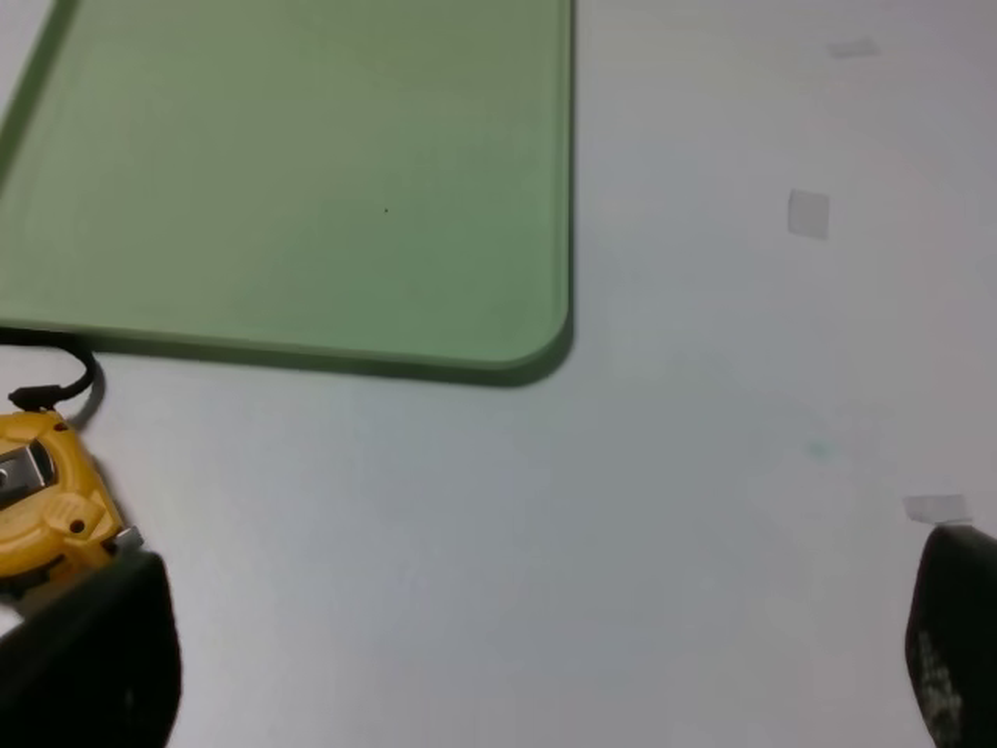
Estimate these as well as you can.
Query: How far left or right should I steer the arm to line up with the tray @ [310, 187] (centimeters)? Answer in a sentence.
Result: Measured sideways from the fingers, the position of the tray @ [310, 187] is 9.6 centimeters to the left.
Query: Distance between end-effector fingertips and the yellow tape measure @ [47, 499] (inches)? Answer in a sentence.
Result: The gap from the gripper tips to the yellow tape measure @ [47, 499] is around 10.7 inches.
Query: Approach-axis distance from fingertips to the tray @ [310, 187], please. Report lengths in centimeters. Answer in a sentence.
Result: To be level with the tray @ [310, 187], the gripper must still advance 35.7 centimeters.
